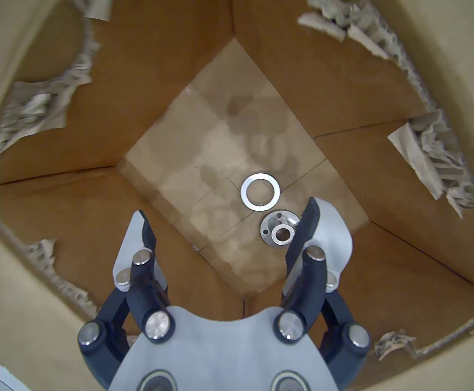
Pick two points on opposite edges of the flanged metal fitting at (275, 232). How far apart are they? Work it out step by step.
Real size ≈ 5.5 cm
Opposite edges: (271, 246), (284, 210)
Size in the image = √((284 − 271)² + (246 − 210)²) = 38 px
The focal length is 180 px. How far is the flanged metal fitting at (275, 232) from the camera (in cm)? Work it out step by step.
Depth = focal length × real size ÷ size in the image = 180 × 5.5 ÷ 38 = 26.1 cm
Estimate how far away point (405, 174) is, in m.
0.126
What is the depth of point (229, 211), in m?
0.259
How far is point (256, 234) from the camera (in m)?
0.266
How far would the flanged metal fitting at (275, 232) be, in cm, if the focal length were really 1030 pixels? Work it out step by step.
Depth = focal length × real size ÷ size in the image = 1030 × 5.5 ÷ 38 = 149.1 cm
